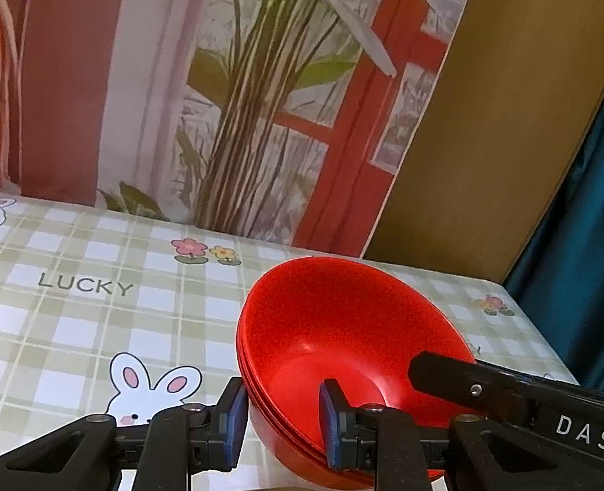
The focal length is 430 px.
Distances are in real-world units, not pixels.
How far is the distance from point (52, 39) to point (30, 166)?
166 mm

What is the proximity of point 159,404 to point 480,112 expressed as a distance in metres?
0.512

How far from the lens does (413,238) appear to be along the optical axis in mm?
627

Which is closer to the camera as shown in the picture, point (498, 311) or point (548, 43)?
point (548, 43)

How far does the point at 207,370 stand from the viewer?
0.329 m

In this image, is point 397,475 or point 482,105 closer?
point 397,475

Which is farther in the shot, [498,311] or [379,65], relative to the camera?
[498,311]

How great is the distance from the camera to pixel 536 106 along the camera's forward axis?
53.4 cm

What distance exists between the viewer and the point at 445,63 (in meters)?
0.494

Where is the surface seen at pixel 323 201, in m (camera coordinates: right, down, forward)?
(0.028, -0.057, 0.559)

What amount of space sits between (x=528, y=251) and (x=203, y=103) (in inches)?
23.00

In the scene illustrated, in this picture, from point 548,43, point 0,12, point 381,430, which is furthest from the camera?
point 548,43

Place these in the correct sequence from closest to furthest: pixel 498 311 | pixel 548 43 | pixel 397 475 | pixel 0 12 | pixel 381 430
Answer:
pixel 397 475 → pixel 381 430 → pixel 0 12 → pixel 548 43 → pixel 498 311

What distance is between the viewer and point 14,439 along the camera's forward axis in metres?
0.211

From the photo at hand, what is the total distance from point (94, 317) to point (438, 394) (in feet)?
0.918

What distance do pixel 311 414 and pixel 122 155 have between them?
0.410m

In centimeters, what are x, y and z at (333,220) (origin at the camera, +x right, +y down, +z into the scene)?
(4.2, -3.3, 57.9)

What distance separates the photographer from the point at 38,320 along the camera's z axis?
0.304 m

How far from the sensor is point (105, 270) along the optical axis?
388 mm

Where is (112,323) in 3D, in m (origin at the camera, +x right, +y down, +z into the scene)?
(-0.158, 0.063, 0.334)

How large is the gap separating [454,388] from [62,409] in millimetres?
246

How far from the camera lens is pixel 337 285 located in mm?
211

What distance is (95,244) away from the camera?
1.363 feet
